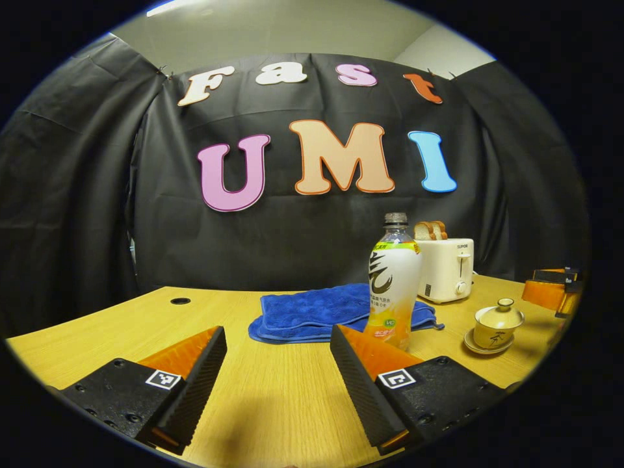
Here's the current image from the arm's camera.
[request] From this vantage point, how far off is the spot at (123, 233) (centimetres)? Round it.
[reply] Around 58 cm.
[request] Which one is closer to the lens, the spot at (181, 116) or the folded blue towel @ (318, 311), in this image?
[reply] The folded blue towel @ (318, 311).
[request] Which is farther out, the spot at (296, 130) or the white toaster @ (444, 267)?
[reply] The spot at (296, 130).
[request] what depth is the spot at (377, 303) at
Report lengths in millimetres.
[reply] Around 214 mm.
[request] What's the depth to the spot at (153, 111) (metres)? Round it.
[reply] Around 0.67 m.
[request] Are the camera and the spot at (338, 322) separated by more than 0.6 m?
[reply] Nope.
